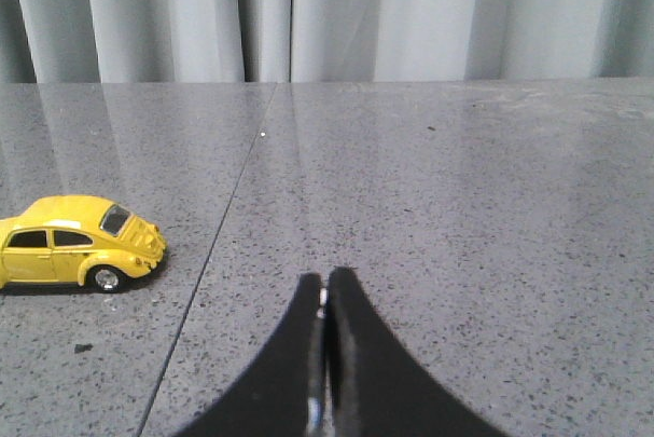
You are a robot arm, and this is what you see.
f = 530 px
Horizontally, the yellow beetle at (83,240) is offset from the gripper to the left.
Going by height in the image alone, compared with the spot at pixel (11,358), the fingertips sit higher.
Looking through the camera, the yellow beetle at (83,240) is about 27.1cm away.
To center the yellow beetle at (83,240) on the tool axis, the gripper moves 12.6cm left and 6.0cm down.
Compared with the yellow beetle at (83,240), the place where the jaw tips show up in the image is lower.
